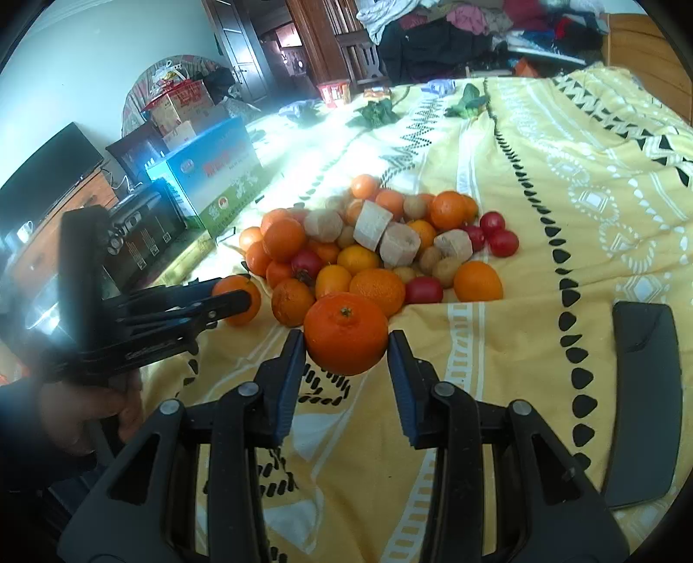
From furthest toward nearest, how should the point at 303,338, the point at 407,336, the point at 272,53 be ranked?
the point at 272,53
the point at 407,336
the point at 303,338

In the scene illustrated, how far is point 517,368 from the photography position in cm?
14.0

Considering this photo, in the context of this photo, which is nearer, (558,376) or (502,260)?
(558,376)

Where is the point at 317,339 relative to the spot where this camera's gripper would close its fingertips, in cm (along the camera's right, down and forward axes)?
(-1.2, -0.9, -1.7)

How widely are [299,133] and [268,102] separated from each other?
2.010 m

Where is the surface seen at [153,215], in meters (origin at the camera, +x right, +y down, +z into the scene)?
(-0.270, -0.087, 0.306)

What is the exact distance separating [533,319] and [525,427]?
13.2 cm

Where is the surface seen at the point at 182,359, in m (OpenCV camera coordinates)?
(-0.156, 0.082, 0.217)

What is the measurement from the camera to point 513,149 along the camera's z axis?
33.5cm

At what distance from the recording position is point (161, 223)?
322 millimetres

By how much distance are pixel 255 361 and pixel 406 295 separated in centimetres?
12.8

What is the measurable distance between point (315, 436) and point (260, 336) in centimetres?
11.7

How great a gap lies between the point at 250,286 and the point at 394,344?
0.145 meters

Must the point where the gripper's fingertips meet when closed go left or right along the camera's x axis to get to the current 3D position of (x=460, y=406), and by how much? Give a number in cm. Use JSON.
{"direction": "right", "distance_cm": 3.3}

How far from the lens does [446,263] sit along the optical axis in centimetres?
20.4

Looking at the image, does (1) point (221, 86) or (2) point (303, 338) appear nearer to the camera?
(2) point (303, 338)

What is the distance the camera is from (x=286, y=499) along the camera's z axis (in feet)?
0.347

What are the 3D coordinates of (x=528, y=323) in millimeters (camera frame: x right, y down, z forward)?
(133, 34, 153)

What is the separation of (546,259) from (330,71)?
218.5cm

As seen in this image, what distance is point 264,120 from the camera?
1098 mm

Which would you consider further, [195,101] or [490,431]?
[195,101]

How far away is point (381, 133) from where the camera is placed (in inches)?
21.05

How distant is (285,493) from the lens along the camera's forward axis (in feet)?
0.356

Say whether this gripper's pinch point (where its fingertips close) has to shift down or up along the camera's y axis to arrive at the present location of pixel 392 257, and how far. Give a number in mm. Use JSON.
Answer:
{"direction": "up", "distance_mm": 52}

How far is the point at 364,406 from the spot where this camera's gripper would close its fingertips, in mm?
47

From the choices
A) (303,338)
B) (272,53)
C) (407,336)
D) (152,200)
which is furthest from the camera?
(272,53)

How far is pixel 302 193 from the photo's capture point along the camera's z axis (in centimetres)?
39.5
